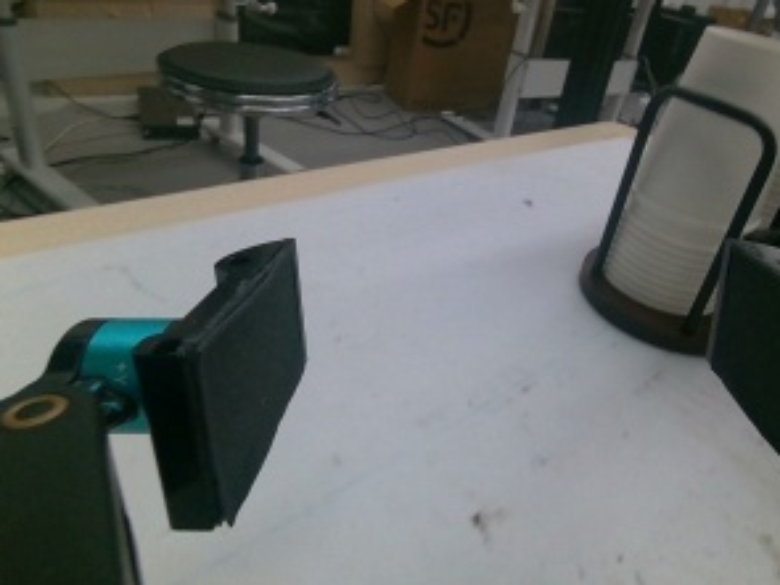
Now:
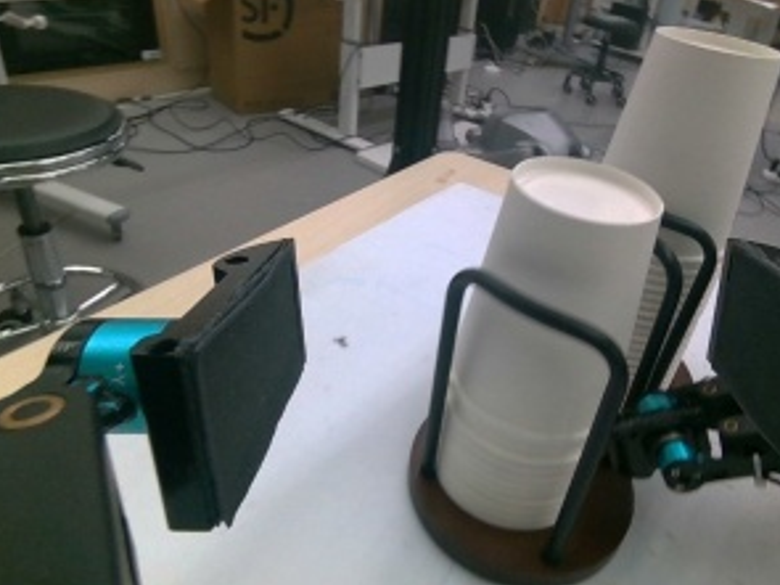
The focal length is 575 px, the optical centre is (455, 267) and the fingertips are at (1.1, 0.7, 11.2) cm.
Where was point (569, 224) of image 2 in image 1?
[749, 50]
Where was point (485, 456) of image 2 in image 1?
[652, 242]
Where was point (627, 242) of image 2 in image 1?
out of view
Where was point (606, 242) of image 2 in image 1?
[773, 63]
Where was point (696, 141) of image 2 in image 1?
out of view
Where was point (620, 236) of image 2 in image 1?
out of view
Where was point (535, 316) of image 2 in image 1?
[714, 109]
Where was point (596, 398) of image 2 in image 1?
[747, 178]
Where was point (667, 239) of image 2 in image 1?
out of view
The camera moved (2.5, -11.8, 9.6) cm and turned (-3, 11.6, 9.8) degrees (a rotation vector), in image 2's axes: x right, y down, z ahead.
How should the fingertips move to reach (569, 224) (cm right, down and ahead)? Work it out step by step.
Same point in image 1: (749, 50)
Lens distortion: small
With the camera's turn undone = (749, 50) rotated by (3, -11.6, -9.8) degrees = (579, -3)
Shift in y = -3 - 224 = -227 px
Pixels from centre = -3 - 267 = -270 px
Depth = (focal length * move down - pixels from centre * move ahead) / shift = (575 * (-11.8) - (-270) * 9.6) / (-227) = (-6785 - (-2592)) / (-227) = -4193 / (-227) = 18.5 cm
Right of the camera = (x - centre x) * depth / focal length = (569 - 455) * 18.5 / 575 = 3.7 cm
Down from the camera = (y - centre y) * depth / focal length = (224 - 267) * 18.5 / 575 = -1.4 cm
Offset = (right, down, depth) - fingertips = (3.7, -1.4, 18.5) - (1.1, 0.7, 11.2) = (2.6, -2.1, 7.3) cm
Between the fingers? no
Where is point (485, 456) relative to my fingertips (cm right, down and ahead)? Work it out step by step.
Same point in image 1: (652, 242)
Lens distortion: small
With the camera's turn undone = (652, 242) rotated by (3, -11.6, -9.8) degrees = (521, 191)
Shift in y = 191 - 456 = -265 px
Pixels from centre = 191 - 267 = -76 px
Depth = (focal length * move down - pixels from centre * move ahead) / shift = (575 * (-11.8) - (-76) * 9.6) / (-265) = (-6785 - (-729.6)) / (-265) = -6055.4 / (-265) = 22.9 cm
Right of the camera = (x - centre x) * depth / focal length = (485 - 455) * 22.9 / 575 = 1.2 cm
Down from the camera = (y - centre y) * depth / focal length = (456 - 267) * 22.9 / 575 = 7.5 cm
Offset = (right, down, depth) - fingertips = (1.2, 7.5, 22.9) - (1.1, 0.7, 11.2) = (0.1, 6.8, 11.7) cm
Between the fingers? no
